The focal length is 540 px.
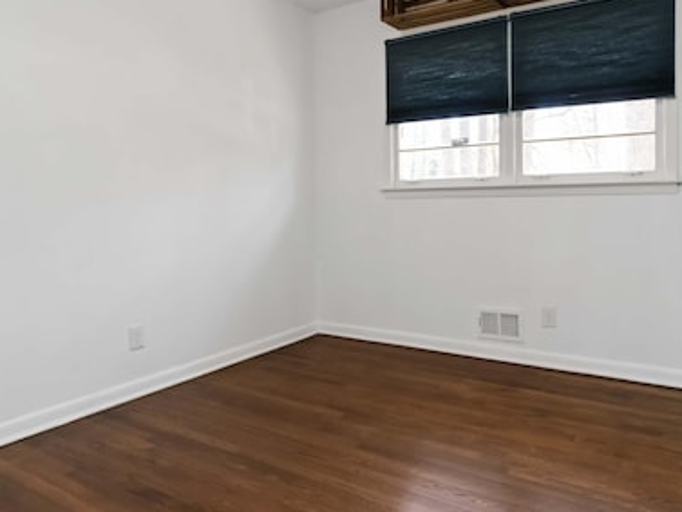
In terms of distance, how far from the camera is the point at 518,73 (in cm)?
332

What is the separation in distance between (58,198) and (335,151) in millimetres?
2104

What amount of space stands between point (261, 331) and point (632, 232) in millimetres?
2490

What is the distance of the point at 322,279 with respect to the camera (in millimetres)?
4411

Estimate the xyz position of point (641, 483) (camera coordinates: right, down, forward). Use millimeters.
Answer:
(1102, 830, 2022)

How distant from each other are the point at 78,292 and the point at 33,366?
1.29 feet

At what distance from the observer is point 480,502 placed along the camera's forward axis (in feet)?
6.35

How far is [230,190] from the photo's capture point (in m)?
3.64

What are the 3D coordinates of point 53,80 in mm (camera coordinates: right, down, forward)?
(-1403, -862, 2645)

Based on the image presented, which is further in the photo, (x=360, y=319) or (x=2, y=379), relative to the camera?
(x=360, y=319)

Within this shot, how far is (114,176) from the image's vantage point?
294 centimetres

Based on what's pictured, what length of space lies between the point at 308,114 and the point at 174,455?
2.75 m

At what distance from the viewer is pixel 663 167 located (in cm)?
295

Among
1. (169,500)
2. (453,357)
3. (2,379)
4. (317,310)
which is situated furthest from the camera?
(317,310)

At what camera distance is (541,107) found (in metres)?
3.25

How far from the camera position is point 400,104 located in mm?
3831

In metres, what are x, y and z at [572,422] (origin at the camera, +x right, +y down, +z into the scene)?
(1.09, 0.78, 2.58)

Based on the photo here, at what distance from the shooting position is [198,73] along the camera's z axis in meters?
3.36

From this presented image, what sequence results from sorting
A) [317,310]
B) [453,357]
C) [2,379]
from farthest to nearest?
[317,310] > [453,357] > [2,379]

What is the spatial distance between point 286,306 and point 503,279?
161 centimetres

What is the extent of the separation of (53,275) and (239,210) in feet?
4.26

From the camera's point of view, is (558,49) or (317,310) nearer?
(558,49)

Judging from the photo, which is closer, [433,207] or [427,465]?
[427,465]
